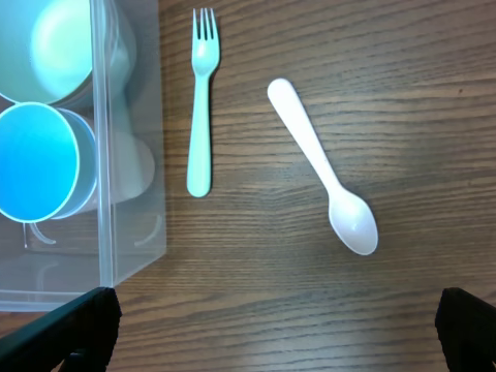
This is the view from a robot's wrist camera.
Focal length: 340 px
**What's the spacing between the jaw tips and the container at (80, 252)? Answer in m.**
approx. 0.302 m

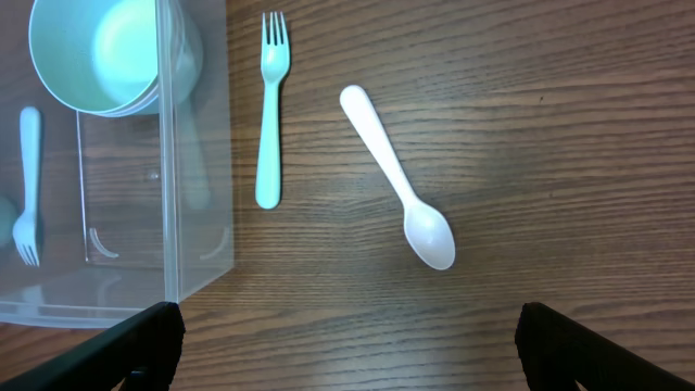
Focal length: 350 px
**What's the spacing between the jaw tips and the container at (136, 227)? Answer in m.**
approx. 0.307 m

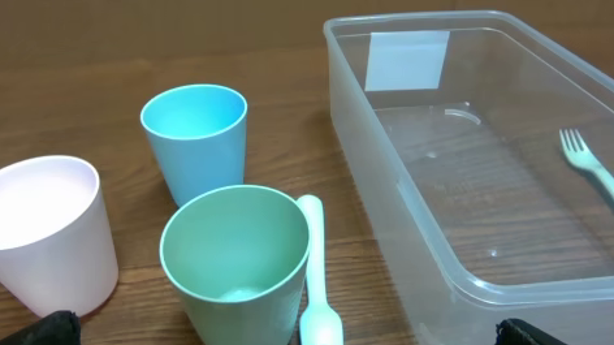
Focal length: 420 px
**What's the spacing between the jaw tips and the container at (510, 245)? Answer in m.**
approx. 0.272 m

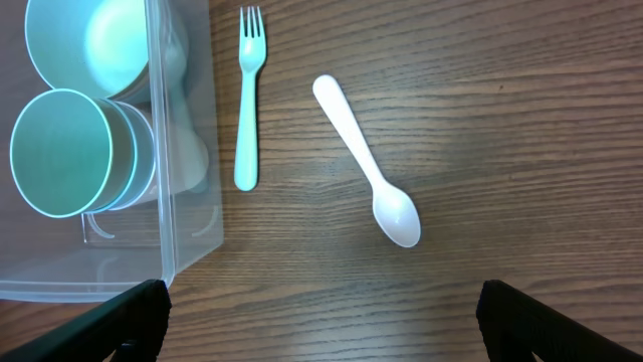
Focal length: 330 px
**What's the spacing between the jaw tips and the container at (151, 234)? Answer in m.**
approx. 0.285 m

